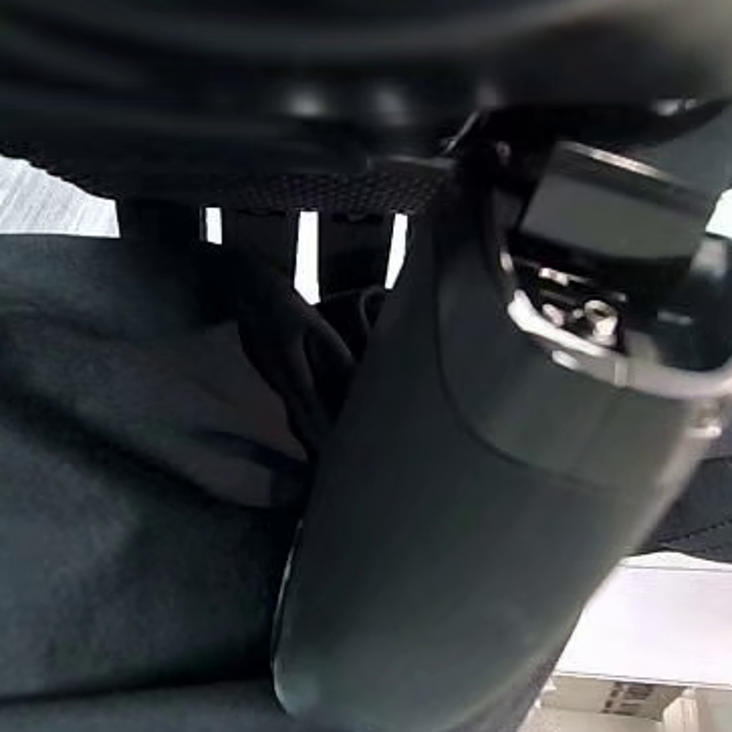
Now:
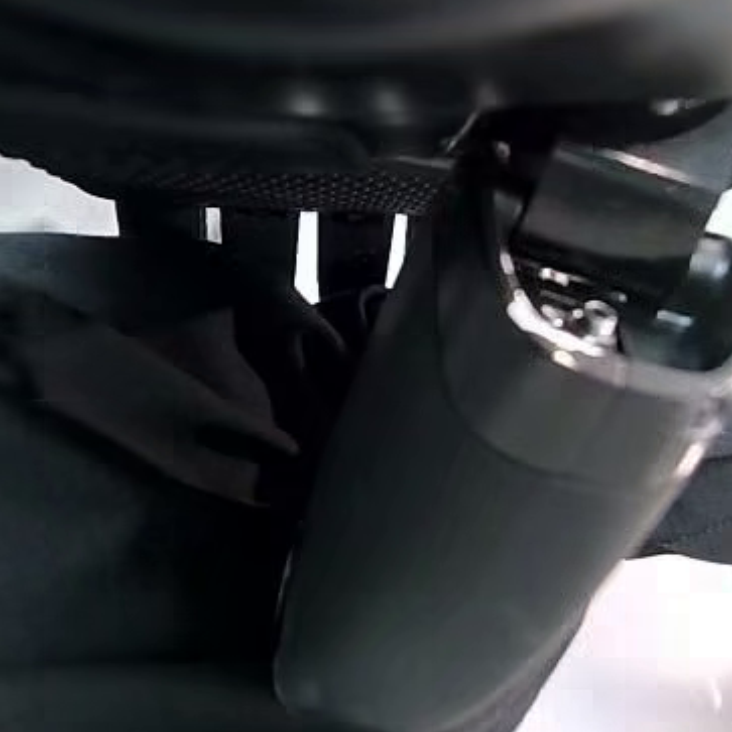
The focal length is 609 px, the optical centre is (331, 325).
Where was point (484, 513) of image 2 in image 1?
on the gripper
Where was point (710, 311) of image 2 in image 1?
on the gripper
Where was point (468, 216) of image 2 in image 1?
on the gripper
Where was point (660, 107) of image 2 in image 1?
on the gripper
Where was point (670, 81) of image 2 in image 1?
on the gripper
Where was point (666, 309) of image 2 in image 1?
on the gripper
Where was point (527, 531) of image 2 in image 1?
on the gripper
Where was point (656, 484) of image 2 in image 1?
on the gripper
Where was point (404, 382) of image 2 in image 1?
on the gripper
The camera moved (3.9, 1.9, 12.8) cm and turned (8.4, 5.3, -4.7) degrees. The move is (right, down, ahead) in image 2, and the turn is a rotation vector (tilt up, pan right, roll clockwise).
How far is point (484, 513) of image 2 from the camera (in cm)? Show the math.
Same point in image 1: it moves with the camera, so can't triangulate
Estimated depth ~ 6.5 cm
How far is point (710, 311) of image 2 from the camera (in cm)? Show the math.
Same point in image 1: it moves with the camera, so can't triangulate
Estimated depth ~ 6.5 cm
